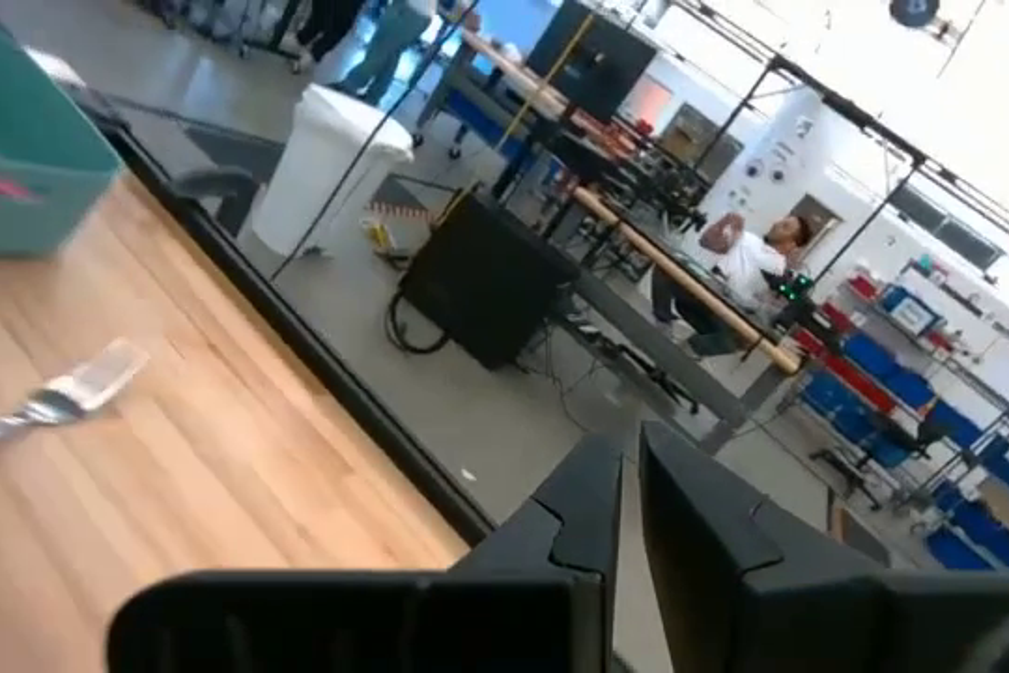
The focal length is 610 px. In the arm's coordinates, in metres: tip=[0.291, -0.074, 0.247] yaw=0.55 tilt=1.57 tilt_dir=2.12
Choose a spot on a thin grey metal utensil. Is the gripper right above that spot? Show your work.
Thin grey metal utensil: pixel (81, 391)
Going straight down, the gripper lands: below the image
Gap right in the image ≈ -0.197 m
Gap up in the image ≈ 0.228 m
Image right, in the arm's axes = (cos(yaw), sin(yaw)) = (cos(0.55), sin(0.55)) = (0.853, 0.523)
Image up, in the arm's axes = (-sin(yaw), cos(yaw)) = (-0.523, 0.853)
Move = gap right × image right + gap up × image up = -0.197 × (0.853, 0.523) + 0.228 × (-0.523, 0.853) = (-0.287, 0.091) m
Goal = tip + move = (0.291, -0.074) + (-0.287, 0.091) = (0.004, 0.017) m
Length of the move = √((-0.287)² + 0.091²) = 0.301 m
Lined up (within 0.02 m)? 0.301 ≥ 0.02, so no
